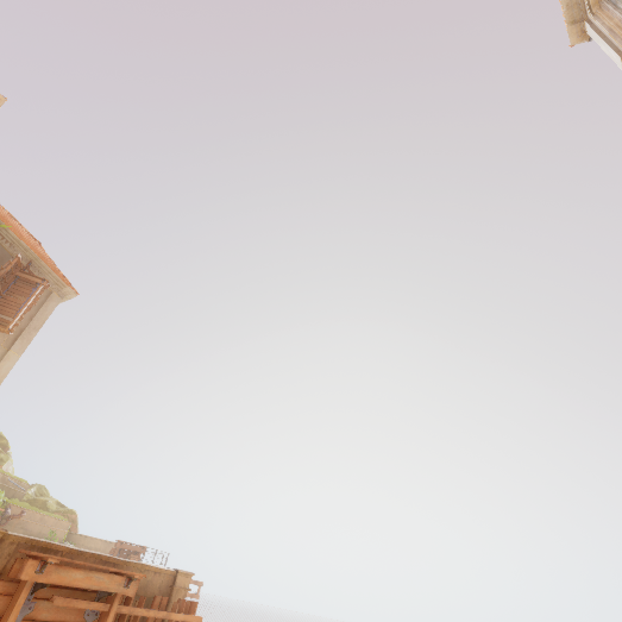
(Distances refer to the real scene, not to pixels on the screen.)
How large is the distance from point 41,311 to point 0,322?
8.58 ft

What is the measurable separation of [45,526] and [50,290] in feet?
53.6

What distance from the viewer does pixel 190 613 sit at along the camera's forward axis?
1031cm

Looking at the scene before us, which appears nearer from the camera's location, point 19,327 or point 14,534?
point 14,534

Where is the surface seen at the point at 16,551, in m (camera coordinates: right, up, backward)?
(-6.01, -4.86, -7.76)

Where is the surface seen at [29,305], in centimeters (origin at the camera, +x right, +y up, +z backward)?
(-1405, 35, -1870)

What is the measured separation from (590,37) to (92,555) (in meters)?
23.9

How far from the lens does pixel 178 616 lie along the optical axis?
387 inches

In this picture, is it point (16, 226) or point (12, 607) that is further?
point (16, 226)

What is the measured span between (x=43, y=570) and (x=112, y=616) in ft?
6.81

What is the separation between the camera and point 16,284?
743 inches

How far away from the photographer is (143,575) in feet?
29.4

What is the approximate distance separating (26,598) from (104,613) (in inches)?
68.7

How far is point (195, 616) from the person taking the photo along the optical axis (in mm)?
10216

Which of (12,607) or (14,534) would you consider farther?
(14,534)

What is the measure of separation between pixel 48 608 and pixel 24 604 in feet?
1.69

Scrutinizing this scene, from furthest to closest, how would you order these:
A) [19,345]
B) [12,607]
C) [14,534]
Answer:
[19,345], [14,534], [12,607]

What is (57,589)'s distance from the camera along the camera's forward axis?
316 inches

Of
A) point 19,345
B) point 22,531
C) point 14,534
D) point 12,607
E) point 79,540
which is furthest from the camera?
point 79,540

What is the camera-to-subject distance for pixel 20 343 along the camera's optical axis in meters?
19.2

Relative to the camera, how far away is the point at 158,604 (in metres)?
9.75

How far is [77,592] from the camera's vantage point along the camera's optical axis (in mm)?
8315

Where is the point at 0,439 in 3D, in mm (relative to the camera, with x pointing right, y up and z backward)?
(-30162, -12362, -36733)
